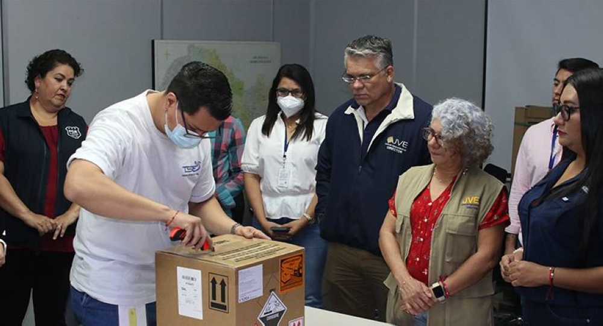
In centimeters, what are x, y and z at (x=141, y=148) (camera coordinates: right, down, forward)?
(-47, -4, 208)

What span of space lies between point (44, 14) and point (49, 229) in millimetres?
1296

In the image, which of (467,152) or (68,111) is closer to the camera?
(467,152)

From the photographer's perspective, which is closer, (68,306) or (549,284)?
(549,284)

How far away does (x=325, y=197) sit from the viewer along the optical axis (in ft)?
11.2

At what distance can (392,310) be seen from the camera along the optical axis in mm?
2801

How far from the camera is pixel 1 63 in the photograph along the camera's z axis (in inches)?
150

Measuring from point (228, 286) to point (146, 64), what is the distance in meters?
3.02

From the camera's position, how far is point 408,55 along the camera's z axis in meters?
5.42

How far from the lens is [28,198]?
3471mm

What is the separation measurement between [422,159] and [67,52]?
2.22 m

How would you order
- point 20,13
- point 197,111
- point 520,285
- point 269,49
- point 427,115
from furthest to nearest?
point 269,49
point 20,13
point 427,115
point 520,285
point 197,111

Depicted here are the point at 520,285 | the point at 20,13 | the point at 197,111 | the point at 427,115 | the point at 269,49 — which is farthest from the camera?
the point at 269,49

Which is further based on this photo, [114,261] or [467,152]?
[467,152]

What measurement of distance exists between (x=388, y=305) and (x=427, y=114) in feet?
2.82

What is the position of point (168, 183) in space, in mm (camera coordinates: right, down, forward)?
(-405, 62, 2168)

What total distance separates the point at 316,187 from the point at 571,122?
1431 mm

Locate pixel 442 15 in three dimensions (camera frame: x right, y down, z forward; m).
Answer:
(1.03, -1.08, 5.21)

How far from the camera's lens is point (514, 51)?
4914 mm

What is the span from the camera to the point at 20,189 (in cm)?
346

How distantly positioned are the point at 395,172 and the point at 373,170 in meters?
0.10

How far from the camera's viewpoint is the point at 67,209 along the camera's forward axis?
3.55 meters

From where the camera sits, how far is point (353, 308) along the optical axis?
3262 mm
